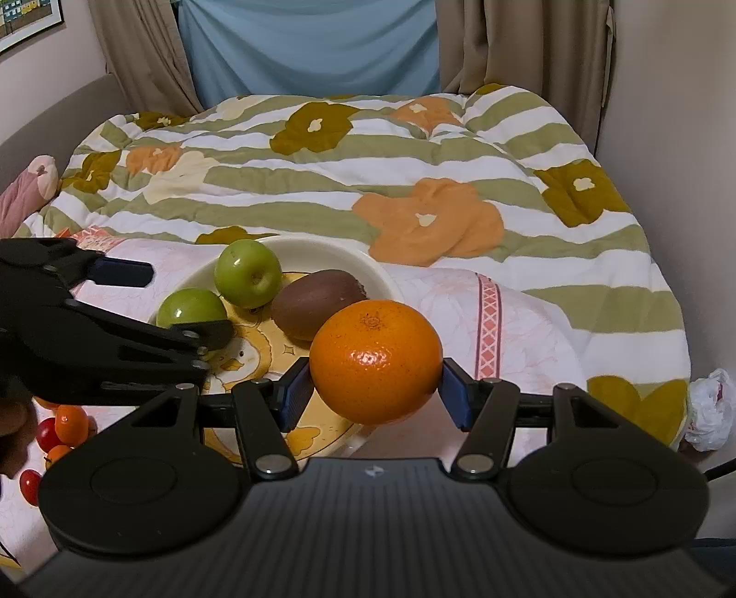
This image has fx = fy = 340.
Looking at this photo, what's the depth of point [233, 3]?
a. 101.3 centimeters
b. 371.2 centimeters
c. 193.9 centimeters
a
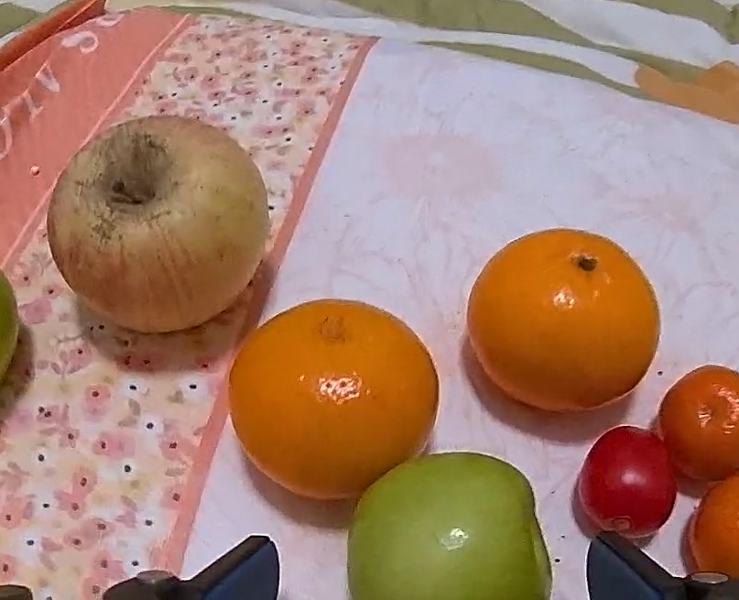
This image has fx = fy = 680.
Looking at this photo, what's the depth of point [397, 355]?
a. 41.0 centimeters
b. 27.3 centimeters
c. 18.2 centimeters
c
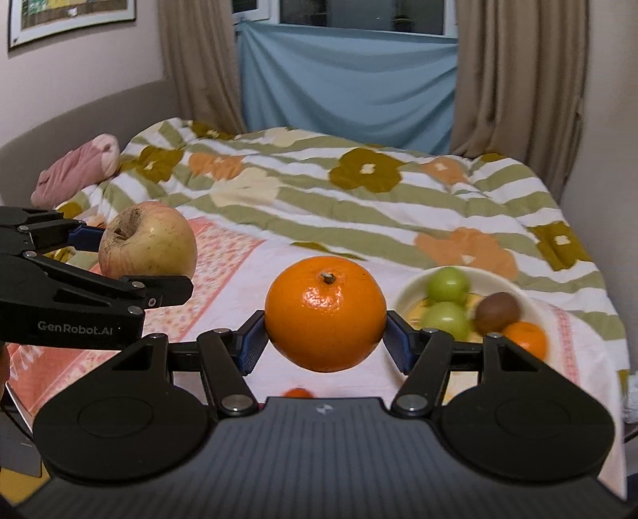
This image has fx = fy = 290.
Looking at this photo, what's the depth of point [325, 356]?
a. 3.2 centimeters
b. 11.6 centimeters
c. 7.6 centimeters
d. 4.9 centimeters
b
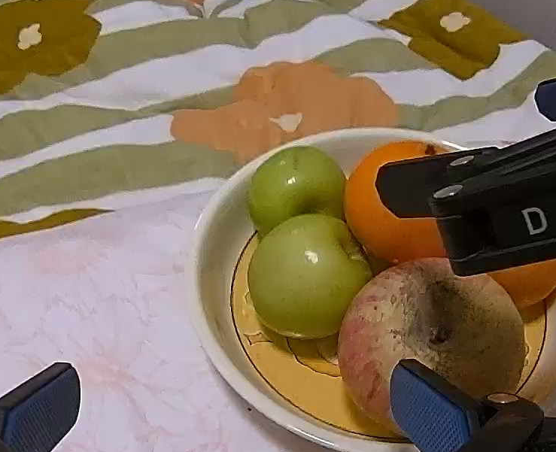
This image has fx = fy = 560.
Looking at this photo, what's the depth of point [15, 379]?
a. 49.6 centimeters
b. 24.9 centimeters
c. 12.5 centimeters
b
